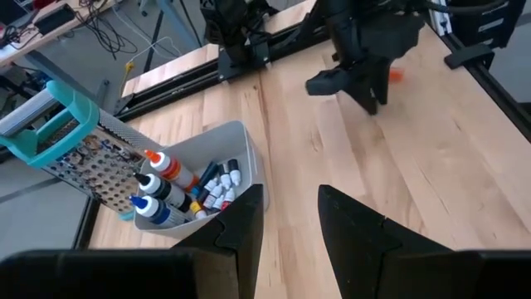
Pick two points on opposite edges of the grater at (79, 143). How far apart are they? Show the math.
Real size ≈ 12.2 cm
Opposite edges: (60, 178), (99, 108)
Apparent size = √((99 - 60)² + (178 - 108)²) = 80 px
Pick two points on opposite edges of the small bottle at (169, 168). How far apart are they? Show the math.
Real size ≈ 3.4 cm
Opposite edges: (164, 178), (175, 159)
Apparent size = √((175 - 164)² + (178 - 159)²) = 22 px
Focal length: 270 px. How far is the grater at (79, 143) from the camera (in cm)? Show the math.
Distance from the camera = focal length × real size / apparent size = 270 × 12.2 / 80 = 41.2 cm
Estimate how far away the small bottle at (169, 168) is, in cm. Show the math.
Distance from the camera = focal length × real size / apparent size = 270 × 3.4 / 22 = 41.7 cm
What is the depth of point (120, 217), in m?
0.51
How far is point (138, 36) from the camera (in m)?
3.03
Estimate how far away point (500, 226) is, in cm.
29.5
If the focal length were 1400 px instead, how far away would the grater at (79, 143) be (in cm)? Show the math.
Distance from the camera = focal length × real size / apparent size = 1400 × 12.2 / 80 = 213.5 cm
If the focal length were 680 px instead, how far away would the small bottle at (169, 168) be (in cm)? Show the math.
Distance from the camera = focal length × real size / apparent size = 680 × 3.4 / 22 = 105.1 cm
